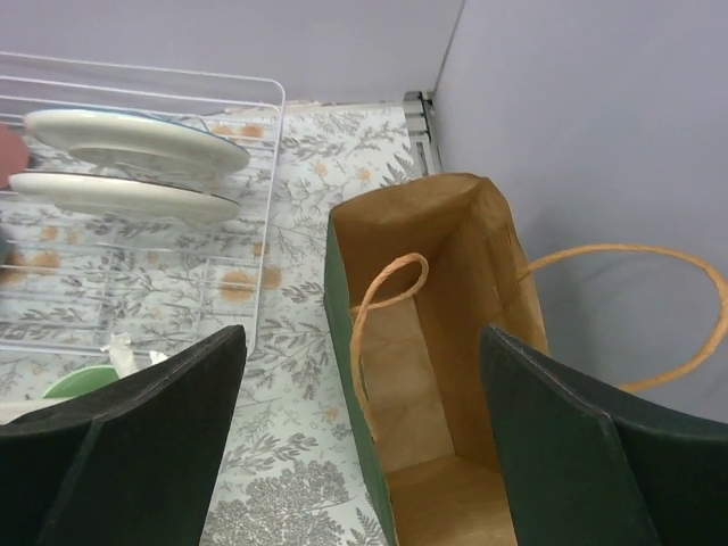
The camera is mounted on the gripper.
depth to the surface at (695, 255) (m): 0.249
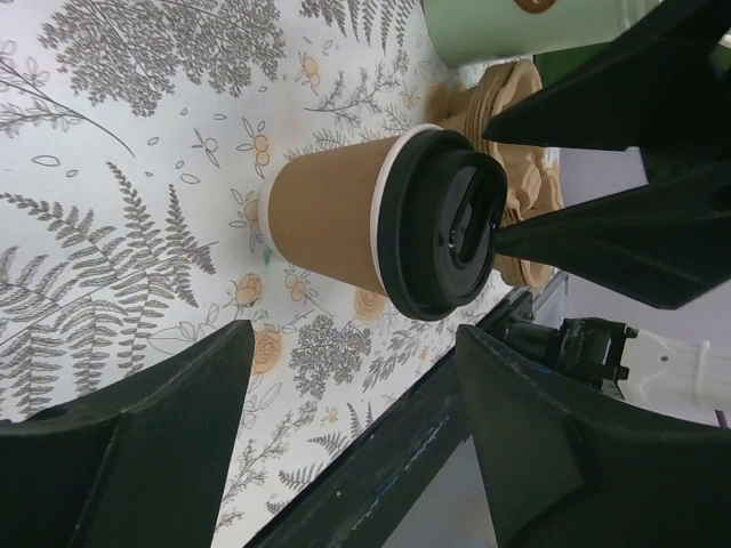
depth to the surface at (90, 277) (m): 0.185
